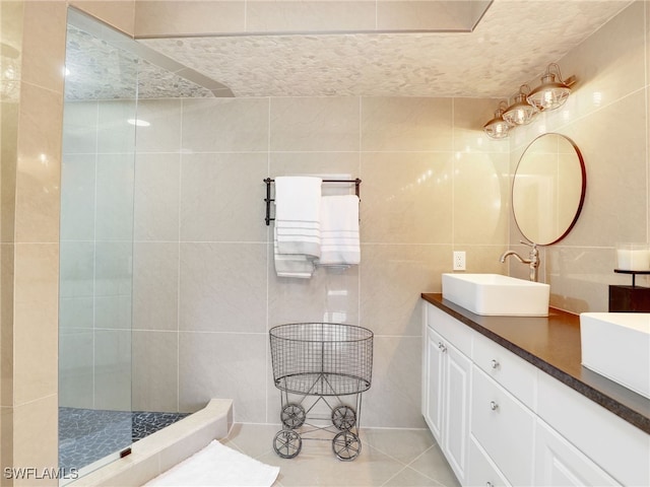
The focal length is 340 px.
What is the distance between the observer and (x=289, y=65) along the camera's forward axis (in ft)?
5.67

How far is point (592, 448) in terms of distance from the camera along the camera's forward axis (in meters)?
0.75

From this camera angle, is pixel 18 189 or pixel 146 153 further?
pixel 146 153

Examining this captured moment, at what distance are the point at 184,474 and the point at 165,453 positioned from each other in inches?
5.3

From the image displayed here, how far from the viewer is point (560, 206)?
1605 mm

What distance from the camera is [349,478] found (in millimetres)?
1647

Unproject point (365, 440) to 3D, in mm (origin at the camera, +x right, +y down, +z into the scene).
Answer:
(231, 1137, 1964)

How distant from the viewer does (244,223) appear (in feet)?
7.00

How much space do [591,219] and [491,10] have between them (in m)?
0.94

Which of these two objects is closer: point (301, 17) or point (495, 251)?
point (301, 17)

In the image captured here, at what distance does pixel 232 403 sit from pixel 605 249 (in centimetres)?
209

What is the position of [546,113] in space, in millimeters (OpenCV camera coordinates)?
(1117, -657, 1717)

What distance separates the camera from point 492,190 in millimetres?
2102

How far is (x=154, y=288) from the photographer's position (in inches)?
85.0

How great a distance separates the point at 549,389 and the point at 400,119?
1.66 meters

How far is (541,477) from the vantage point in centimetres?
92

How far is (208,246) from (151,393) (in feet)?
3.26

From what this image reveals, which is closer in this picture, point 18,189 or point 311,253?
point 18,189

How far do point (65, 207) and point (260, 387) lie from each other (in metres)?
1.44

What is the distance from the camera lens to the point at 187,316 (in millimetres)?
2150

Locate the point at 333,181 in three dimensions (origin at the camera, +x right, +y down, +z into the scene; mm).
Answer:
(52, -375, 2049)
